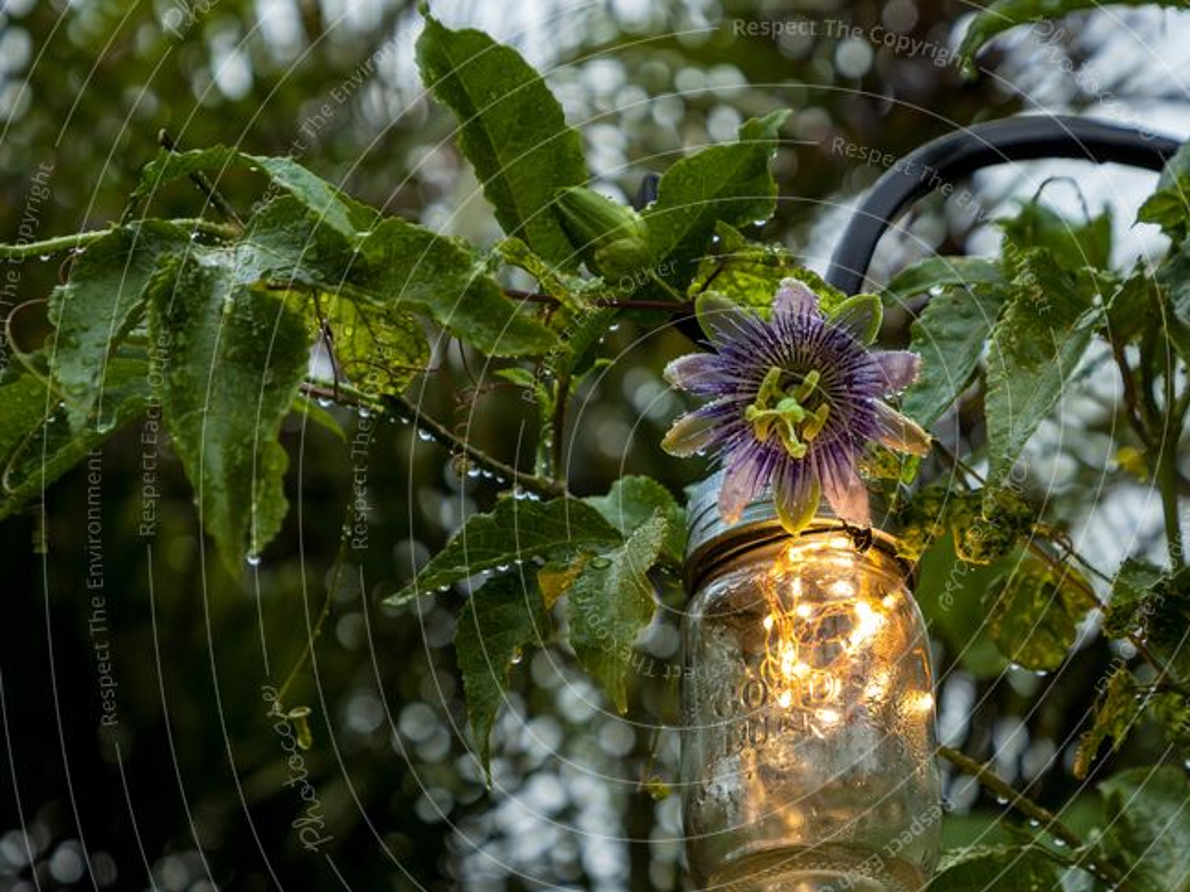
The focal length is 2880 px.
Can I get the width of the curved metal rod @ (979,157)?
0.6 in
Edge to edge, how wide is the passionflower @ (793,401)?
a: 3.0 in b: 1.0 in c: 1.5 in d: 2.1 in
a
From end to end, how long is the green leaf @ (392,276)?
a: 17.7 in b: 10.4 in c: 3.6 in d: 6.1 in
c
